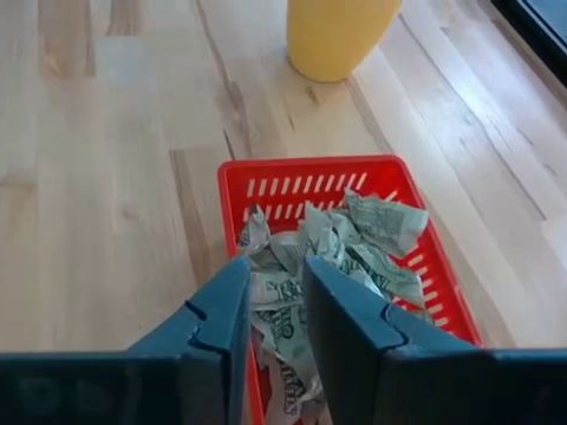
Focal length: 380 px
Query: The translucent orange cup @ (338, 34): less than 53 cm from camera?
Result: yes
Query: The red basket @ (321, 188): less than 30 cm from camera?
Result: yes
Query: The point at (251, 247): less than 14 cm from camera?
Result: no
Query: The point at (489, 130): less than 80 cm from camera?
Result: yes
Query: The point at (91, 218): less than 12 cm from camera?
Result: no
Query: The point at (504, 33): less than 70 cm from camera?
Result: yes
